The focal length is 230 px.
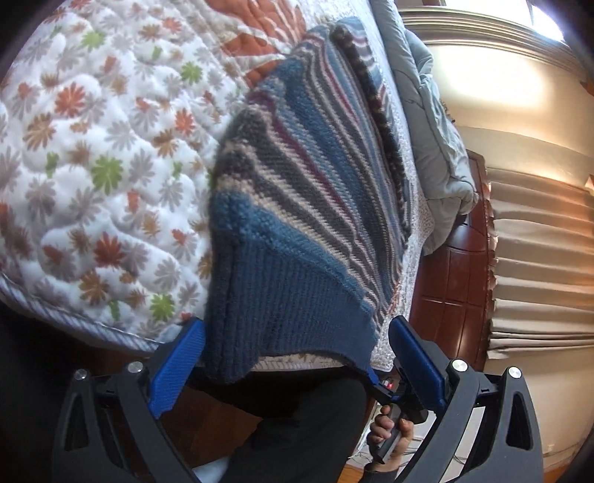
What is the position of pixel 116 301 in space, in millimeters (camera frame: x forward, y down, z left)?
(69, 20, 72)

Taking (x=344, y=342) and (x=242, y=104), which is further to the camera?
(x=344, y=342)

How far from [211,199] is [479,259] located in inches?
62.18

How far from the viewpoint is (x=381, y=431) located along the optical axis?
31.5cm

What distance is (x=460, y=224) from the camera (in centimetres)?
123.2

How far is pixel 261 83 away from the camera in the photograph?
0.110m

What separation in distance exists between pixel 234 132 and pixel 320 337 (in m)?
0.196

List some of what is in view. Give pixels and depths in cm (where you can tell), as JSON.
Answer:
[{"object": "grey duvet", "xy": [438, 149], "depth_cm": 81.9}, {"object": "wooden headboard", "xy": [453, 268], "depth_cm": 114.9}, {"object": "flowered quilt", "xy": [93, 167]}]

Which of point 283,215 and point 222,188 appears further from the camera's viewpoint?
point 283,215

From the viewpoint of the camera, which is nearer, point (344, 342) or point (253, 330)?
point (253, 330)

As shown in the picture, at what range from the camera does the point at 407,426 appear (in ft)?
1.022

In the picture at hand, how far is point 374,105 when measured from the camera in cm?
27.6

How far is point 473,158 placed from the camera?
4.462ft

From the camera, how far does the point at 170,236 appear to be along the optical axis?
0.084 m

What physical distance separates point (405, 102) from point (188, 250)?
3.481 ft

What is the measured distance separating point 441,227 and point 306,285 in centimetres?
121.5

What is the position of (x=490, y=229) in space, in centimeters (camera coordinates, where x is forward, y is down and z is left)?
(115.2, -15.5, -135.2)

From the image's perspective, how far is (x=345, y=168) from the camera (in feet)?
0.718
